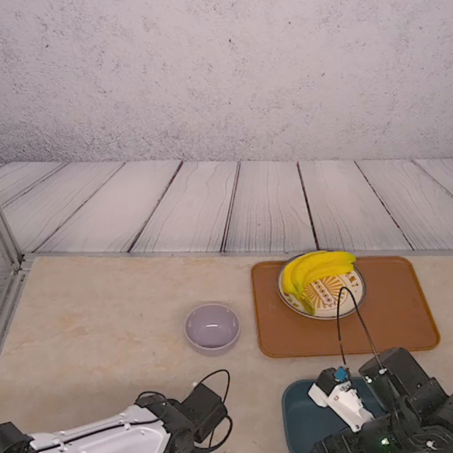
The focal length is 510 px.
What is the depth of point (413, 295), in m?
1.147
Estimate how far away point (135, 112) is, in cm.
99.9
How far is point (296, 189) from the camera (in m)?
1.127
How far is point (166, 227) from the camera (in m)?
1.212
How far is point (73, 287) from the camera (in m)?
1.194
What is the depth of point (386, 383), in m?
0.618
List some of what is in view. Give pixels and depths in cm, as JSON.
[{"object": "yellow banana bunch", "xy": [299, 271], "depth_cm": 111.7}, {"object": "brown rectangular mat", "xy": [396, 303], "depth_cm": 112.2}]
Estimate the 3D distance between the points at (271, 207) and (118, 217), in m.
0.351
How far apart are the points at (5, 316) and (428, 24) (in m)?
1.024
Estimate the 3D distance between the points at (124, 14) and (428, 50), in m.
0.531
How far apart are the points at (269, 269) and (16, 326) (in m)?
0.576
